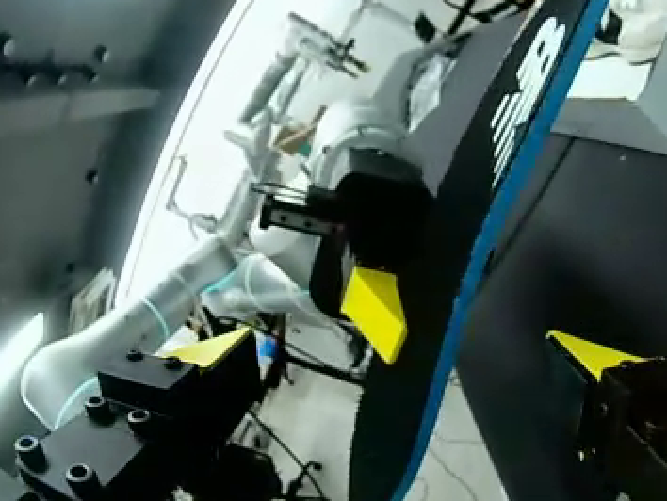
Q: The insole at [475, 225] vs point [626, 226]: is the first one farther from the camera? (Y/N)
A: N.
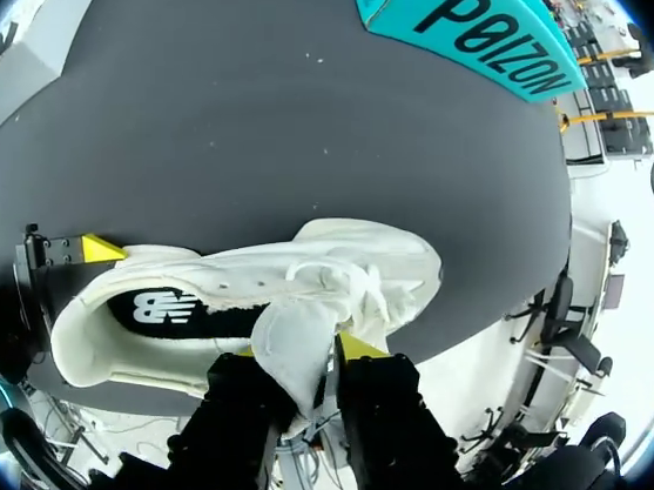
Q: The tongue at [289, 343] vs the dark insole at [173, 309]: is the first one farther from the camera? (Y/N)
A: N.
